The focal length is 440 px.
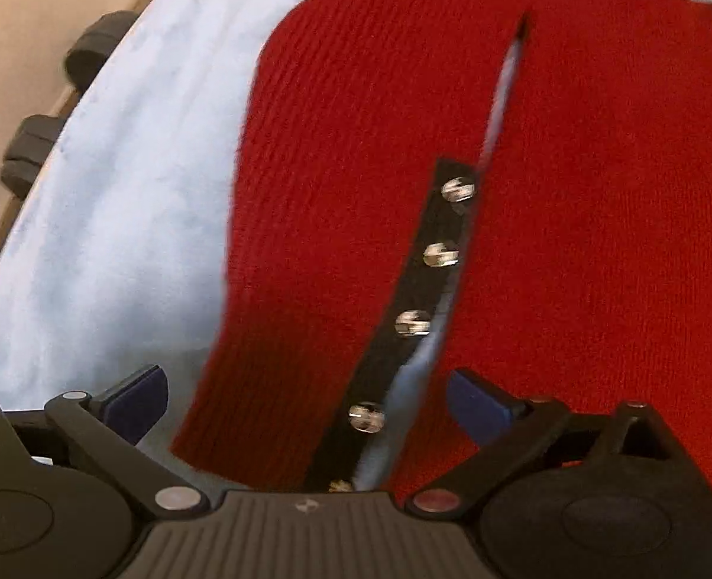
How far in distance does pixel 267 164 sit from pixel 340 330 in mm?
85

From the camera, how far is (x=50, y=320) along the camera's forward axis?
0.19 meters

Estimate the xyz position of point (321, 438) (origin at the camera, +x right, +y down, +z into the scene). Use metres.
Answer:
(-0.014, 0.063, 0.178)

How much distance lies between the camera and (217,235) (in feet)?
0.69

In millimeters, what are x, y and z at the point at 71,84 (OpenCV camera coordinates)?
(-522, -380, 630)

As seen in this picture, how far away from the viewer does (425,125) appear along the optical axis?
20.7 centimetres

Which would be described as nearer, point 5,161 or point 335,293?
point 335,293

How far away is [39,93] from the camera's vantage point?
0.57 m

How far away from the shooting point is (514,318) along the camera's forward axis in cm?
19.5

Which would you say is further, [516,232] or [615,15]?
[615,15]

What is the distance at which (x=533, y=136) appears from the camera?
8.41 inches

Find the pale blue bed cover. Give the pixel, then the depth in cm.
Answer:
(134, 176), 21.5 cm

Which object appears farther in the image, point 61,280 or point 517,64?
point 517,64

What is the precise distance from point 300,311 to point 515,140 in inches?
5.56

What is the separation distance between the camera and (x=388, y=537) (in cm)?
5.6

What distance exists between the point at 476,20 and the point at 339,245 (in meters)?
0.17

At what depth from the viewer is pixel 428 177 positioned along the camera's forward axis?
0.20 meters

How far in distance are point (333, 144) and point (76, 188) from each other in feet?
0.49

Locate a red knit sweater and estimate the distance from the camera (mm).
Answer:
(589, 200), 209 mm
